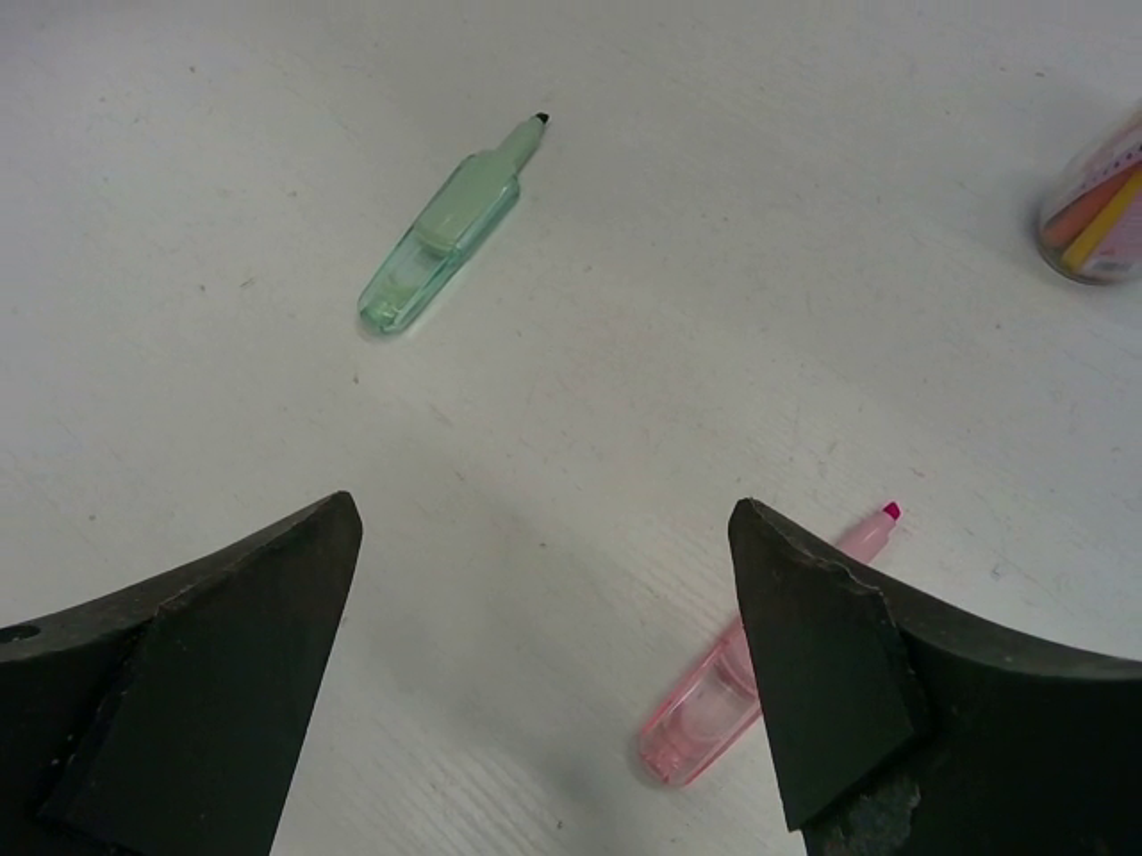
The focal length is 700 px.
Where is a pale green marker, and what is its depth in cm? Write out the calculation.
Pixel: (441, 250)
Edges: (430, 198), (482, 241)
Size in the image = sqrt((482 - 430)^2 + (241 - 198)^2) = 67 px
True size ≈ 2.7 cm
Distance = focal length * true size / size in the image = 700 * 2.7 / 67 = 28.2 cm
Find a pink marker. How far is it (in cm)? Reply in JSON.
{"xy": [705, 716], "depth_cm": 21.4}
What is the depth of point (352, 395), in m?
0.264
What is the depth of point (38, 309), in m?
0.285
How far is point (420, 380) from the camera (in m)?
0.264
